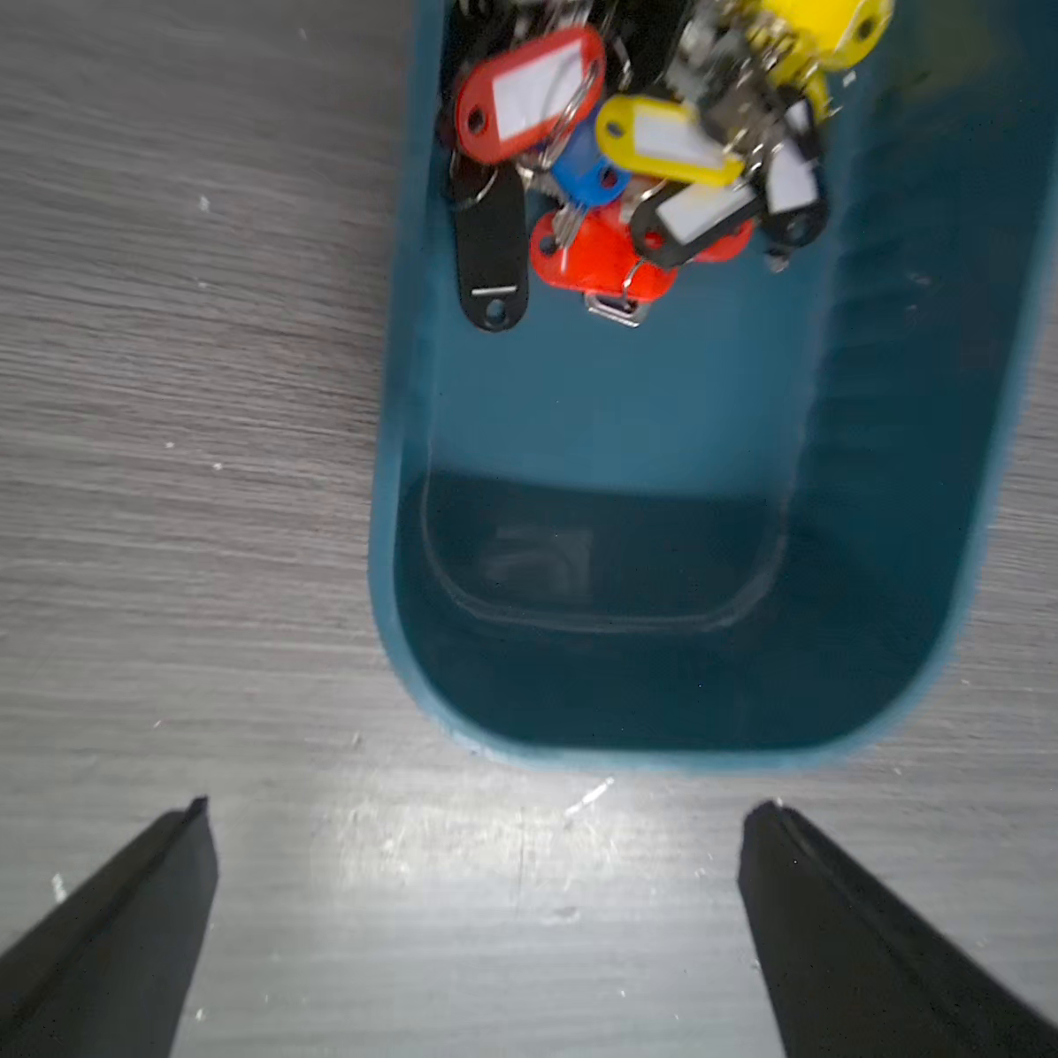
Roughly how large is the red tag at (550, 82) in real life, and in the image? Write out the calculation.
True size ≈ 4.7 cm
Opposite edges: (457, 129), (603, 56)
Apparent size = √((603 − 457)² + (129 − 56)²) = 163 px
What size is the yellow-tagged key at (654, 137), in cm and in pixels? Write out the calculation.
True size ≈ 4.2 cm
Opposite edges: (596, 126), (724, 151)
Apparent size = √((724 − 596)² + (151 − 126)²) = 130 px
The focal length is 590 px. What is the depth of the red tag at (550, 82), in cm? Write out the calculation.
Distance = focal length × true size ÷ apparent size = 590 × 4.7 ÷ 163 = 17.0 cm
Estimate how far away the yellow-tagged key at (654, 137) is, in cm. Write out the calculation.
Distance = focal length × true size ÷ apparent size = 590 × 4.2 ÷ 130 = 19.1 cm
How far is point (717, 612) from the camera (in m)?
0.221
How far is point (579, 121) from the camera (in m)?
0.177
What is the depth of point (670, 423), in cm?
21.0
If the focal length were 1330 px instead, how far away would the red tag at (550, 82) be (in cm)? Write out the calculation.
Distance = focal length × true size ÷ apparent size = 1330 × 4.7 ÷ 163 = 38.3 cm
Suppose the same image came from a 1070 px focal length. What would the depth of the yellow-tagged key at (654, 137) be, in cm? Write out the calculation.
Distance = focal length × true size ÷ apparent size = 1070 × 4.2 ÷ 130 = 34.6 cm
